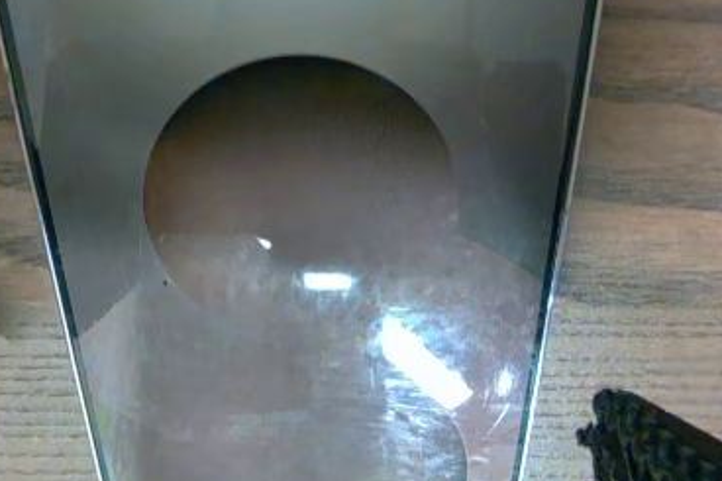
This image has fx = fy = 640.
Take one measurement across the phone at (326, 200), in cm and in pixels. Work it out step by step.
Physical size ≈ 8.5 cm
Edge pixels: (38, 200), (567, 200)
Apparent size = 567 - 38 = 529 px
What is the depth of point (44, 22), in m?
0.089
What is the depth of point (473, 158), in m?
0.098
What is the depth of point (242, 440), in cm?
11.7
